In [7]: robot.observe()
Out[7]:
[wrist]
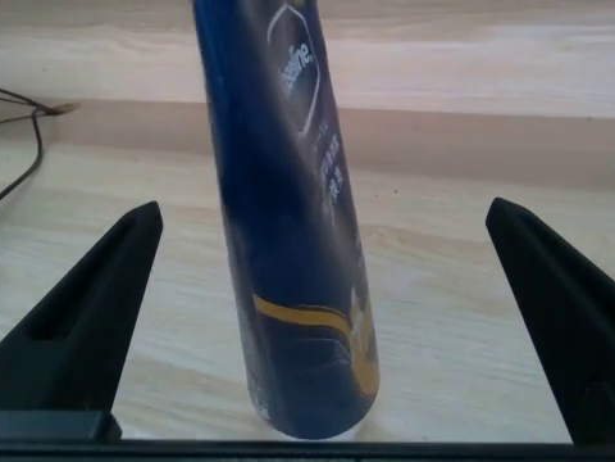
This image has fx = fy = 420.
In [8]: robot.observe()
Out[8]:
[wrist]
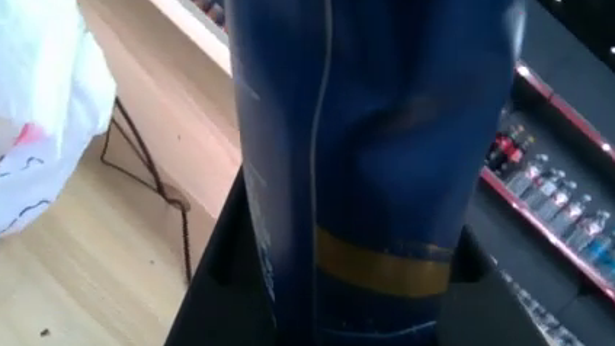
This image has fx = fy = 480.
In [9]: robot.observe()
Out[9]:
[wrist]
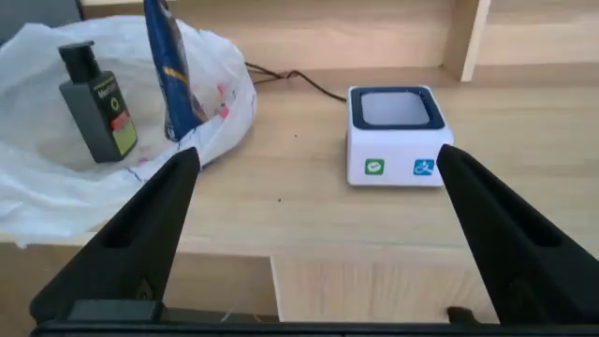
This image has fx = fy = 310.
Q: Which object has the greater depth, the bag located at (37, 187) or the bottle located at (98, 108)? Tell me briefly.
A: That's the bottle.
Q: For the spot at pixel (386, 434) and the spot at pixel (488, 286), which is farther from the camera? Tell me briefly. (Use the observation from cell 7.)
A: That would be the spot at pixel (488, 286).
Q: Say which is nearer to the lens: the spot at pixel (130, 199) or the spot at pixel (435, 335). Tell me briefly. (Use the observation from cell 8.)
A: That would be the spot at pixel (435, 335).
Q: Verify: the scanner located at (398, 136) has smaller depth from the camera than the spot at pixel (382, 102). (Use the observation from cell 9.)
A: yes
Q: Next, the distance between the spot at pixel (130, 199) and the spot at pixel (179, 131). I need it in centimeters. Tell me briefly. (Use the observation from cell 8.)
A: It comes to 13.8 cm.
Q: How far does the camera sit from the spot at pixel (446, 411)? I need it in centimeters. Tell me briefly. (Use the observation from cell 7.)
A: Roughly 20.7 cm.
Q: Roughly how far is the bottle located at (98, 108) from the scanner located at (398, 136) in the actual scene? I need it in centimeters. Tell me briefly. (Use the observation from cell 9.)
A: approx 33.3 cm
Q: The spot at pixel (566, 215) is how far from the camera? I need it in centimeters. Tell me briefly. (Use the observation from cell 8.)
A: 184.1 cm.
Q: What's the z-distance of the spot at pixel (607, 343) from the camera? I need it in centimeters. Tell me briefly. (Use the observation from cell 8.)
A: Estimated at 193.7 cm.
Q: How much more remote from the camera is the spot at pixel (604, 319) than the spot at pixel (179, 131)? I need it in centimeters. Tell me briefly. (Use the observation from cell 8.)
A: The spot at pixel (604, 319) is farther by 134.0 cm.
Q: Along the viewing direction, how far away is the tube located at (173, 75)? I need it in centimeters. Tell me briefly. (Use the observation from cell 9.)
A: The tube located at (173, 75) sits about 31.2 cm away.
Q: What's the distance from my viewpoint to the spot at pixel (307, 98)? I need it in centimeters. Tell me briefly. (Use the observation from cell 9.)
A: Depth: 53.4 cm.
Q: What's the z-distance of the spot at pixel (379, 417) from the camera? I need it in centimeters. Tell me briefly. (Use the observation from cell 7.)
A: 20.7 cm or so.
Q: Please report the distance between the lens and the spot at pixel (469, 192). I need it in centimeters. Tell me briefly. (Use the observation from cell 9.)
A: I'd estimate 10.3 cm.
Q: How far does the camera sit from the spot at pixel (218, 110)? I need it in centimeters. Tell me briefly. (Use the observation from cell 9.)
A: About 47.1 cm.
